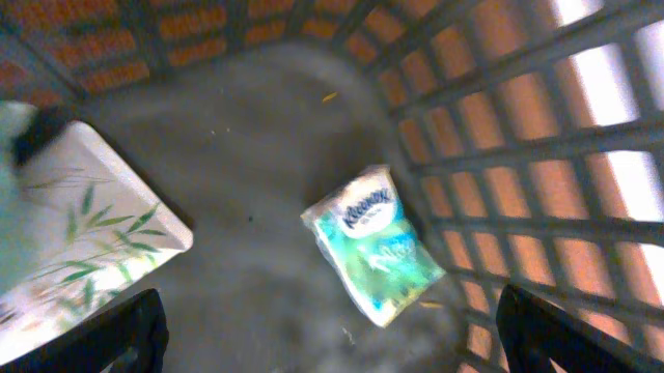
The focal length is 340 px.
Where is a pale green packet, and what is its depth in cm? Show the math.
Pixel: (369, 245)
Edge pixels: (342, 188), (413, 300)
Apparent size = √((413 - 342)² + (300 - 188)²) = 133 px
True size ≈ 7.4 cm
Depth = focal length · true size / apparent size = 340 · 7.4 / 133 = 18.9 cm
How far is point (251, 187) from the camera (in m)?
0.18
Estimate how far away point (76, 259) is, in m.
0.14
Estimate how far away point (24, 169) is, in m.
0.14
